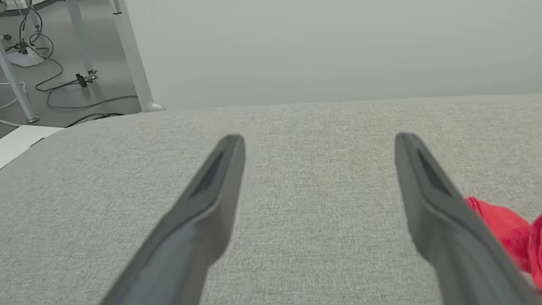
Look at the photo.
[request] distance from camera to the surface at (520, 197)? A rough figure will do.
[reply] Somewhere near 28 cm.
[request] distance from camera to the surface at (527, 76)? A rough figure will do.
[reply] Somewhere near 62 cm.
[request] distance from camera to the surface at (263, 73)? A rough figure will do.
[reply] Somewhere near 70 cm.
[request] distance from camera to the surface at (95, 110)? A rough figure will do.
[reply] Somewhere near 135 cm.
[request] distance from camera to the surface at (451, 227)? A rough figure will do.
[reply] Somewhere near 7 cm.
